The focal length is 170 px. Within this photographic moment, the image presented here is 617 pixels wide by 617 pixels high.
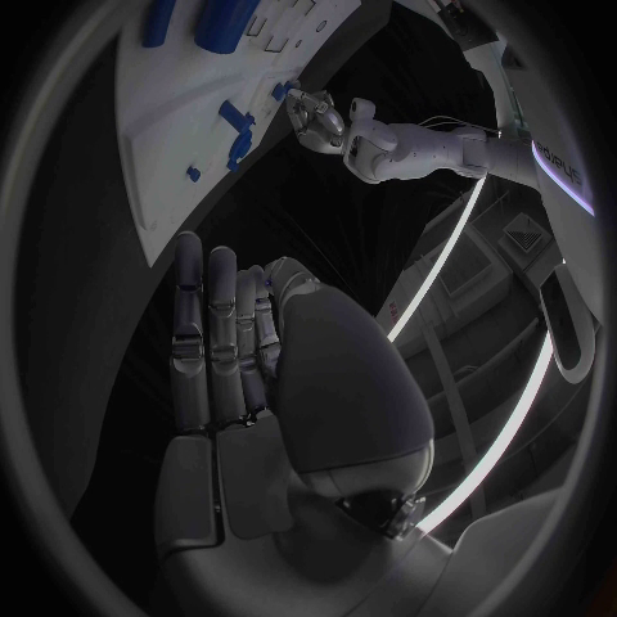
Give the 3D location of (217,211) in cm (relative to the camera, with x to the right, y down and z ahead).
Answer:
(-25.7, -23.2, 45.6)

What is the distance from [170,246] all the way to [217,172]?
0.496ft

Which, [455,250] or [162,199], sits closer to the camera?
[162,199]

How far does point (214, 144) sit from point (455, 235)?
206.5 centimetres

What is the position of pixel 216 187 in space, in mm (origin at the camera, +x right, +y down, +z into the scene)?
(-202, -225, 337)

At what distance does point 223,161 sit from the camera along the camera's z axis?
0.27 meters

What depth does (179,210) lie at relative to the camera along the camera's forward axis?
8.74 inches

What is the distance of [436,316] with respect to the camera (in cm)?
209.1

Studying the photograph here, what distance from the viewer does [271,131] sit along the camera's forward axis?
421 mm

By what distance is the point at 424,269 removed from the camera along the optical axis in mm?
2505

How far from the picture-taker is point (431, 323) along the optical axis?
202.6cm

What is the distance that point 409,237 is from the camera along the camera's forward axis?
1.30 metres

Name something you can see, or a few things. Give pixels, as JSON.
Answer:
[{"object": "board", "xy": [153, 156]}]

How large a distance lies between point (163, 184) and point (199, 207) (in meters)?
0.22

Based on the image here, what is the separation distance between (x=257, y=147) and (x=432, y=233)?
304.5cm

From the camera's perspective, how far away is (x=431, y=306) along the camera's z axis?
221.9 cm

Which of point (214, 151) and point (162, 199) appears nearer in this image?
point (162, 199)

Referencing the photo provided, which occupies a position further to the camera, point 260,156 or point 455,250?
point 455,250
